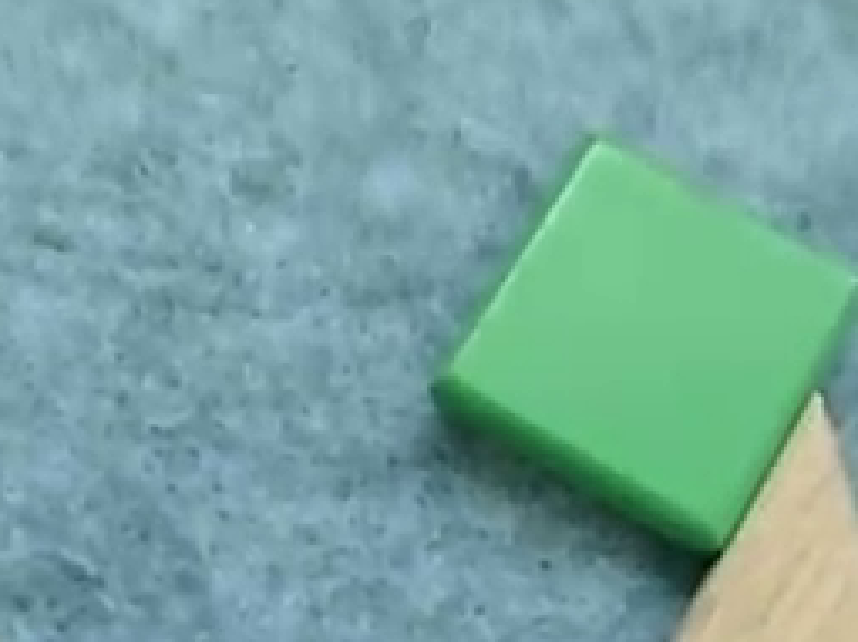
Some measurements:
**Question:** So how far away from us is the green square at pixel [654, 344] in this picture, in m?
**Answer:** 0.164 m

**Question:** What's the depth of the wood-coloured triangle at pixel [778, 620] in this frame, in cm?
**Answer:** 15.6 cm

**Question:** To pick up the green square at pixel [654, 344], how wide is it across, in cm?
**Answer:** 3.4 cm

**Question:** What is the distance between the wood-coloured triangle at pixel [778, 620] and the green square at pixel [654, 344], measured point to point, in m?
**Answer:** 0.032 m

